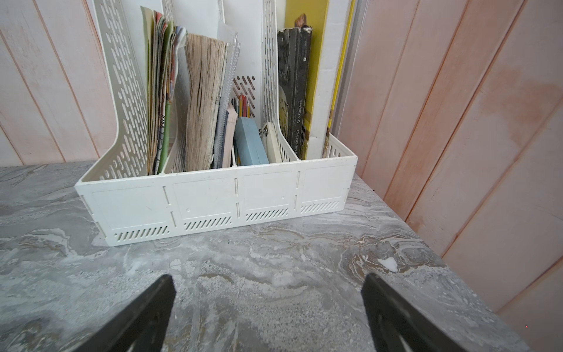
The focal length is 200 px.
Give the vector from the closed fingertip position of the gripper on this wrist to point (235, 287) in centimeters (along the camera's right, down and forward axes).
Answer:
(-3.8, 6.5, 11.9)

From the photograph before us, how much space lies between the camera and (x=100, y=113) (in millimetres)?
420

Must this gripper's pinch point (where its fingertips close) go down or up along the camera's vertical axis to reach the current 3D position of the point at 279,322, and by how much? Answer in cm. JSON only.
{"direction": "down", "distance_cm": 8.2}

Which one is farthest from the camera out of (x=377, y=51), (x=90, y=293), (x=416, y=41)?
(x=377, y=51)

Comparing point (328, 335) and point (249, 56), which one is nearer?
point (328, 335)

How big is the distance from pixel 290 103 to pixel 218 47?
11.9cm

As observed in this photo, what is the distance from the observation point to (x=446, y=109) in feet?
0.888

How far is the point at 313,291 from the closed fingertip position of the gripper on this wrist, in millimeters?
144

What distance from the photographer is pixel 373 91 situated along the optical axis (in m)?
0.389

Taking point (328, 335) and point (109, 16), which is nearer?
point (328, 335)

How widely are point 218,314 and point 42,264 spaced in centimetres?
22.1

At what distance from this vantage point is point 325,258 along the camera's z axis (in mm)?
246

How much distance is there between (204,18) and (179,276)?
1.257 ft

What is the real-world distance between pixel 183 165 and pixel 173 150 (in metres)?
0.045

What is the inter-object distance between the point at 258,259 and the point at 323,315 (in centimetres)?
8.8

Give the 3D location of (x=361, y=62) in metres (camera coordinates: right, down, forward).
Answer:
(0.192, -0.219, 0.414)

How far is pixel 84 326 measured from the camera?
0.595 ft

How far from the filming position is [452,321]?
19.3 centimetres

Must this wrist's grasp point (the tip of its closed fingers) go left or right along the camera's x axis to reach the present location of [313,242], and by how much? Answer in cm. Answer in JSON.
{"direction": "right", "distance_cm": 5.8}

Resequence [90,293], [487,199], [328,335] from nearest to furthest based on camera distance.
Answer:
[328,335], [90,293], [487,199]

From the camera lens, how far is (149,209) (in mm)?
235

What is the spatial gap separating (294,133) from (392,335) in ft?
0.855

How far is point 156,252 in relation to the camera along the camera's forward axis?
0.808ft

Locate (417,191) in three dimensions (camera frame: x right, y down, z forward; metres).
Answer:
(0.235, 0.026, 0.313)

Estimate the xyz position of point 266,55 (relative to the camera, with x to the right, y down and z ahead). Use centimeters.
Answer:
(-0.6, -20.2, 36.2)

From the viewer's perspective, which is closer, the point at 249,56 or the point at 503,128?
the point at 503,128

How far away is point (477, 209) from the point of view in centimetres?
23.8
